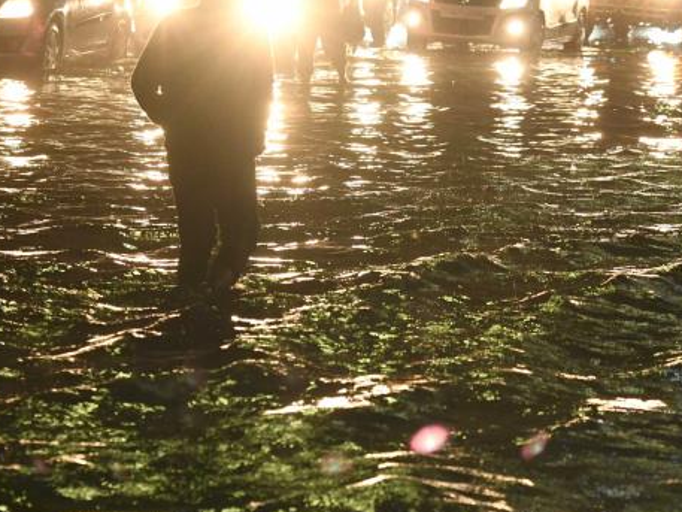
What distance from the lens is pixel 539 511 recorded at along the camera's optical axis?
7965 millimetres

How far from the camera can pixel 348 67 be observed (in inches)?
1124

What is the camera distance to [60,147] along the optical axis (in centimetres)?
1914

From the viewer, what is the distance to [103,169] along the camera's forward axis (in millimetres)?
17714

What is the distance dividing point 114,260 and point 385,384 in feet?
12.0

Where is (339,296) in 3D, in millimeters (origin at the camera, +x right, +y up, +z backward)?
(-7, -197, -12350)

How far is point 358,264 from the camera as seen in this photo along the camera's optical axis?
529 inches

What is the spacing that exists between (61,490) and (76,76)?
60.7ft

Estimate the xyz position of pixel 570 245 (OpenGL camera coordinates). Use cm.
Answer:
(132, 6, -1451)

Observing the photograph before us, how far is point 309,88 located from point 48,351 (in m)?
15.4

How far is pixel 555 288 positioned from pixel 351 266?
1.17 metres

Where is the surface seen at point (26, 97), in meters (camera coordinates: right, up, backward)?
(-2.95, 1.48, -23.68)

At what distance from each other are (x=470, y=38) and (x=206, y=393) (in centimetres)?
2307

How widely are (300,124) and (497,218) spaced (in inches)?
250

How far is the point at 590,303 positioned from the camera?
12.4 metres

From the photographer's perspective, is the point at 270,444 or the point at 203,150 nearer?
the point at 270,444

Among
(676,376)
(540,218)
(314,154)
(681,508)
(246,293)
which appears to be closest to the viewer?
(681,508)

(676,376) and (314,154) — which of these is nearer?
(676,376)

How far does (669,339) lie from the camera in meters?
11.4

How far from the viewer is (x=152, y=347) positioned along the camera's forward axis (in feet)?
35.4

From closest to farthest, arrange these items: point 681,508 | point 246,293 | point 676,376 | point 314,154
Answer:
point 681,508, point 676,376, point 246,293, point 314,154

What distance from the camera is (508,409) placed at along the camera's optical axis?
9666 mm

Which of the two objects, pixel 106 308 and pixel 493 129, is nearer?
pixel 106 308
